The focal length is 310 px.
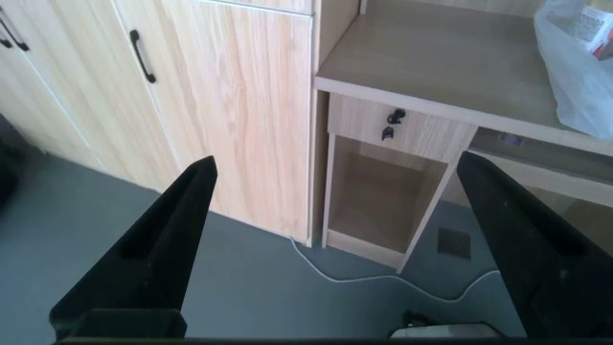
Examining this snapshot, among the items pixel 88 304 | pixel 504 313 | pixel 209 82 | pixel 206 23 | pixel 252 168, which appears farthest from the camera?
pixel 504 313

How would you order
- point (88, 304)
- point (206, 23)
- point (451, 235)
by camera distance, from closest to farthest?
point (88, 304), point (206, 23), point (451, 235)

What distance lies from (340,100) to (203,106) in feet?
1.04

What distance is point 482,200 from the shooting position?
0.366ft

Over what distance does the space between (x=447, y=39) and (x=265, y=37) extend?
0.39 meters

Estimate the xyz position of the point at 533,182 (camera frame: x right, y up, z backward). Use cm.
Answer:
(42.4, -0.6, -57.5)

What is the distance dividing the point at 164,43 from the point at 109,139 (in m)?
0.48

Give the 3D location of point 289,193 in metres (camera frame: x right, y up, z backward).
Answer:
(-0.038, -0.037, -0.821)

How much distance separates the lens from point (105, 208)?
113.3 centimetres

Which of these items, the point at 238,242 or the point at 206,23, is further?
the point at 238,242

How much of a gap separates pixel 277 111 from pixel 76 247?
88.8 cm

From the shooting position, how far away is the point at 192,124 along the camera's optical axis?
757 millimetres

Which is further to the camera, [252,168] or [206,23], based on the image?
[252,168]

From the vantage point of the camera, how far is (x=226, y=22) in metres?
0.54

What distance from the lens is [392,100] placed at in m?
0.54

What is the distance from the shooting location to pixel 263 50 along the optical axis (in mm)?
555

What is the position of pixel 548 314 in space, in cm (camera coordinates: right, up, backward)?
(6.3, -3.5, -8.1)

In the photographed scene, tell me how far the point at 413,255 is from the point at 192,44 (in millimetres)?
868

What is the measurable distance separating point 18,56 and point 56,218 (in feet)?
1.85

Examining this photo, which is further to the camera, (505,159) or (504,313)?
(504,313)

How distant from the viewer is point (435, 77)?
56.7cm

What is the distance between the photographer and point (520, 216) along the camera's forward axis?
93 mm

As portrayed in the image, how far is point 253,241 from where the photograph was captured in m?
1.05
